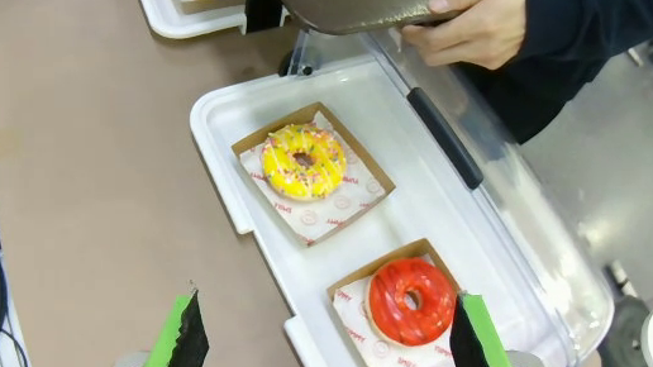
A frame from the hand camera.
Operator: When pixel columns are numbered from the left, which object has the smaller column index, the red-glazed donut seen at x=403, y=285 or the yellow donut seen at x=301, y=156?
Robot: the yellow donut
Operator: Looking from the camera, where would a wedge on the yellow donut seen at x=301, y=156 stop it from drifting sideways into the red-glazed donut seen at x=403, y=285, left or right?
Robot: right
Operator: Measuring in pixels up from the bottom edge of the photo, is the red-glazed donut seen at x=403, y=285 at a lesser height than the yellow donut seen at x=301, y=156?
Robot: yes
